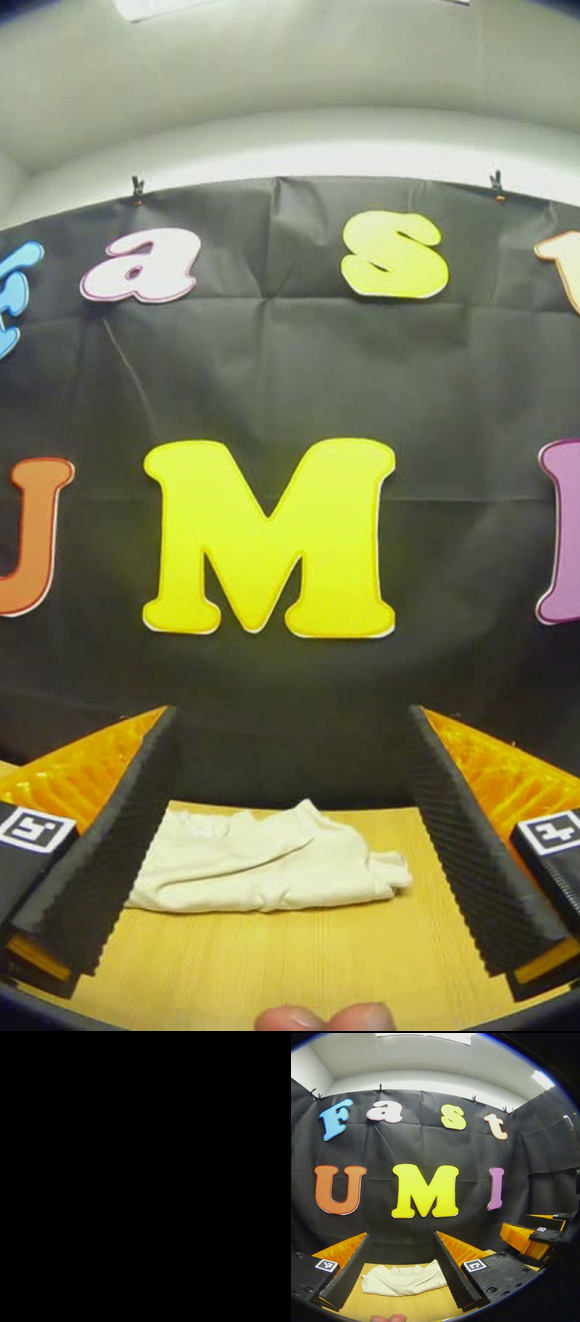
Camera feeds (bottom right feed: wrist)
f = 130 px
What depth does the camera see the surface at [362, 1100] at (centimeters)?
60.4 centimeters

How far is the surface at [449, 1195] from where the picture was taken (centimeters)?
66.3 centimeters

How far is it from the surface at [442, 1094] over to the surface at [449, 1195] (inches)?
33.7 inches

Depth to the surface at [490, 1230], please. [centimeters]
71.1 centimeters

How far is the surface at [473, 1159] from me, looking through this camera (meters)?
0.765 meters

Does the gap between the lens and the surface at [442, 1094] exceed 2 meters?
Nope

